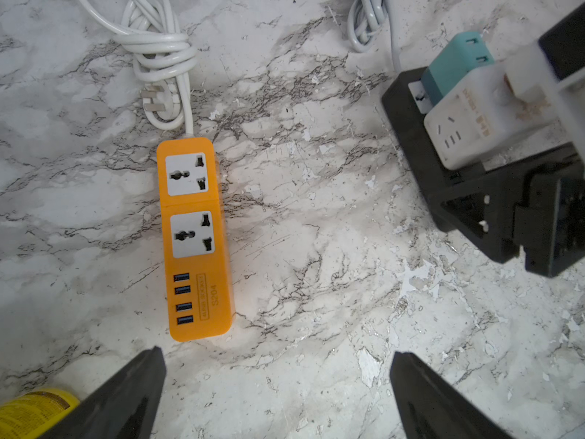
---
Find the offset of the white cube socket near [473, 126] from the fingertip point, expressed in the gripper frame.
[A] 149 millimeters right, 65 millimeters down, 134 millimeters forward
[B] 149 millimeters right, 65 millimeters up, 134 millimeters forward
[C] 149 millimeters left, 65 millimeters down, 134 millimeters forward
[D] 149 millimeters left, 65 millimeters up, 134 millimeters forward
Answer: [B]
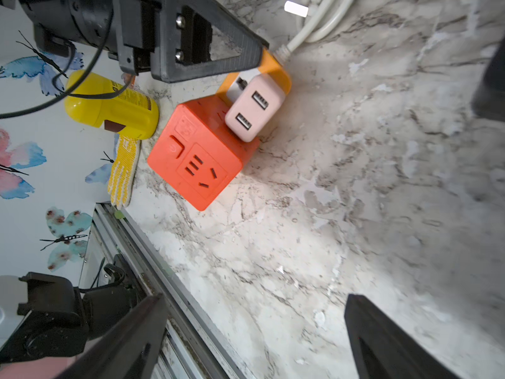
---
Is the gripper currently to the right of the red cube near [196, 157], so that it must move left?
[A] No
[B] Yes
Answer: [B]
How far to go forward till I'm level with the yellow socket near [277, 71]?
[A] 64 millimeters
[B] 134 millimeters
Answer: [B]
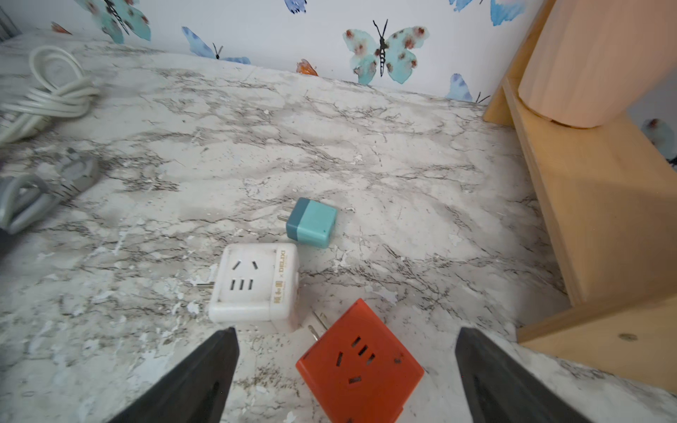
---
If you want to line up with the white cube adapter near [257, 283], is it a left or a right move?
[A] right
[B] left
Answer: [B]
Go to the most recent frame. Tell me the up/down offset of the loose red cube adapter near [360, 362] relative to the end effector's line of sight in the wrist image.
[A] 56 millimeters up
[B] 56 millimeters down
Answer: [B]
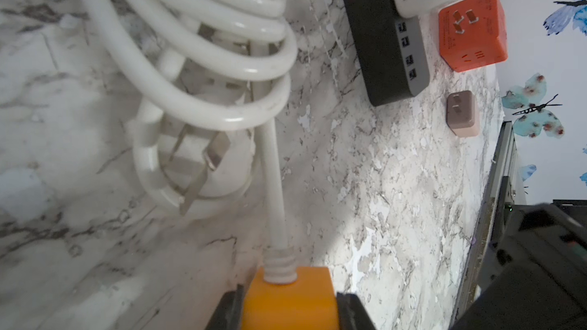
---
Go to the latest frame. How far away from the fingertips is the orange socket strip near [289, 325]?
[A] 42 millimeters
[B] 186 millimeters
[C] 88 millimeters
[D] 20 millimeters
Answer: [D]
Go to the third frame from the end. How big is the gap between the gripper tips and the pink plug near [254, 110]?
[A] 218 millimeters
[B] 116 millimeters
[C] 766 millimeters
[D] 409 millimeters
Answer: [B]
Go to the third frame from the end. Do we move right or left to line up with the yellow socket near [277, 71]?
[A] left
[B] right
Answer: [B]
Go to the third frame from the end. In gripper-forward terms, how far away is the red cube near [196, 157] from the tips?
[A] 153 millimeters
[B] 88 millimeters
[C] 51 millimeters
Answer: [B]
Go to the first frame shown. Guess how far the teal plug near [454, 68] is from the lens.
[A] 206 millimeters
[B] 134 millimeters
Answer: [A]
